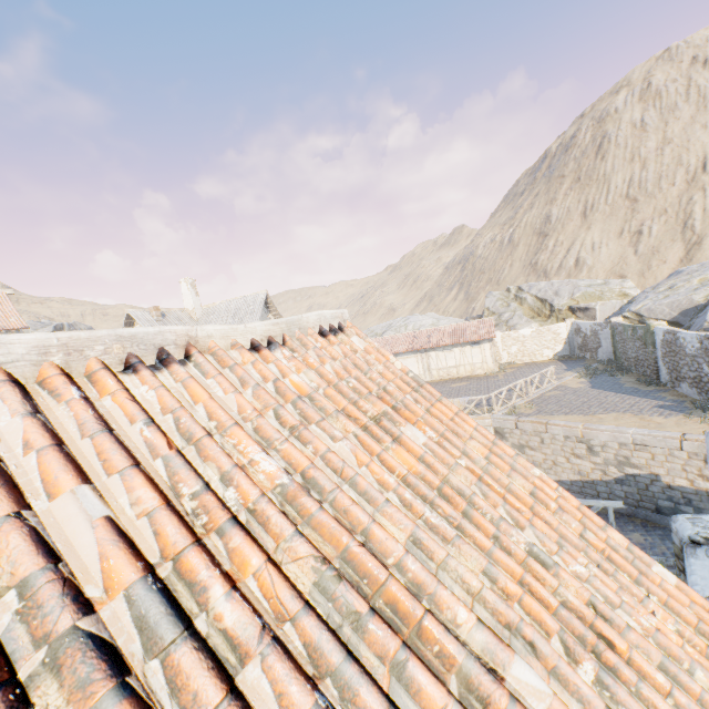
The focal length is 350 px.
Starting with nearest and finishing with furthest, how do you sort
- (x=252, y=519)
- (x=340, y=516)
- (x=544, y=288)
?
(x=252, y=519)
(x=340, y=516)
(x=544, y=288)

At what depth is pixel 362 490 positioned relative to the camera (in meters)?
2.04

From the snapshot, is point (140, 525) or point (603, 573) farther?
point (603, 573)

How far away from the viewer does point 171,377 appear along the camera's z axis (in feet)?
6.73

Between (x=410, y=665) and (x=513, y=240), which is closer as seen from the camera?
(x=410, y=665)

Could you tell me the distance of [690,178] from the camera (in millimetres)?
48062

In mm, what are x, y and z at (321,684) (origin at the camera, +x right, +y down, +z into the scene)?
(-113, 1144, 1230)

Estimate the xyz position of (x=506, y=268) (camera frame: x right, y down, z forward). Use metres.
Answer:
(28.17, -15.88, 65.56)

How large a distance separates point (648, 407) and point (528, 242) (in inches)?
2301

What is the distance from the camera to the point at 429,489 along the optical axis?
2293 mm

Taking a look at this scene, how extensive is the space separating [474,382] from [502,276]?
44.9m

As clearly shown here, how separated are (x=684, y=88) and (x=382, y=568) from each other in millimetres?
92732

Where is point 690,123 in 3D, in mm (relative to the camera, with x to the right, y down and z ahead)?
(51927, -35673, 54750)

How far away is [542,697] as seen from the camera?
1559 mm

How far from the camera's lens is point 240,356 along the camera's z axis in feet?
8.39

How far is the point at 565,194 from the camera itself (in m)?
65.2

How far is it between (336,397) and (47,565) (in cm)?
181

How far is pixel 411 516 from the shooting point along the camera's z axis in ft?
6.86

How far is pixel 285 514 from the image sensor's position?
5.43ft

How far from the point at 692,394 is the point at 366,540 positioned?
2059 cm

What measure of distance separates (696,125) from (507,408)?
67.2 m

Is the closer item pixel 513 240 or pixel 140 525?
pixel 140 525

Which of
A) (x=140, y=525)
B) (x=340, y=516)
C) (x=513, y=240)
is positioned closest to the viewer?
(x=140, y=525)
